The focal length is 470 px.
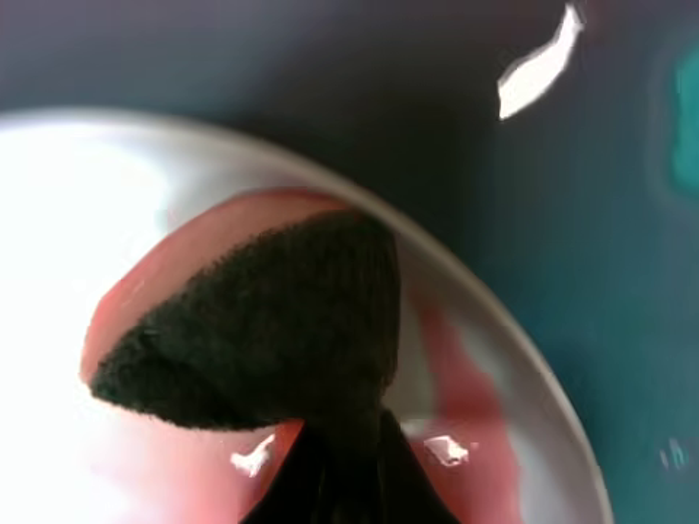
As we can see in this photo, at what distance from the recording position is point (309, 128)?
0.096 metres

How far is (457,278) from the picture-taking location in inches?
3.74

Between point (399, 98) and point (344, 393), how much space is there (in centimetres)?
5.7

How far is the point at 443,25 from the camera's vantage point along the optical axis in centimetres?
8.9

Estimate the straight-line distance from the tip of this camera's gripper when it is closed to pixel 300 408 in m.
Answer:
0.019

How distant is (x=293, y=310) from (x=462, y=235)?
0.039m

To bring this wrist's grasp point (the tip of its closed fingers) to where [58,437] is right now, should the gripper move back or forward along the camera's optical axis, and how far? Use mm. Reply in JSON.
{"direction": "forward", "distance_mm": 26}

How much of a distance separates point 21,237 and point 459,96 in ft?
0.333

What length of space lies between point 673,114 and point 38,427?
160 millimetres

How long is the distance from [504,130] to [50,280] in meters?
0.106

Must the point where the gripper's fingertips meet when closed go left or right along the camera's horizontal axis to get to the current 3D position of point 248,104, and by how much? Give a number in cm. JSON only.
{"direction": "left", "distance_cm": 2.1}

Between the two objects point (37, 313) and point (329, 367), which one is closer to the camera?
point (329, 367)

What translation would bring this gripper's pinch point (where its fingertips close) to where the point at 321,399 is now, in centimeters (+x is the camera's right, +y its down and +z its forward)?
(-0.5, -1.2, -1.6)

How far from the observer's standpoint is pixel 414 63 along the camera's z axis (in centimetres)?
9.1

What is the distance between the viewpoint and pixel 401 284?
0.096 m

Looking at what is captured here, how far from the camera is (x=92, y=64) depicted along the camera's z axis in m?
0.100

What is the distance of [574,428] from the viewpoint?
0.100 m

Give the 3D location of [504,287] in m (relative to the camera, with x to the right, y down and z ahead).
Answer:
(0.032, 0.005, 0.098)

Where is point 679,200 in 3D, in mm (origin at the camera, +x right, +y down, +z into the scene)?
(63, -12, 90)

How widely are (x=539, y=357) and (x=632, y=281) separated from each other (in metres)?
0.024

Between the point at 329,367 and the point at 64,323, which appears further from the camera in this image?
the point at 64,323

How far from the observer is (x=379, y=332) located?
8.2 cm

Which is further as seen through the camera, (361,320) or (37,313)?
(37,313)

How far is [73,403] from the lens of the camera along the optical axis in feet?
0.387

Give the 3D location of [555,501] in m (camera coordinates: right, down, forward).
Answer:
(0.046, 0.053, 0.105)
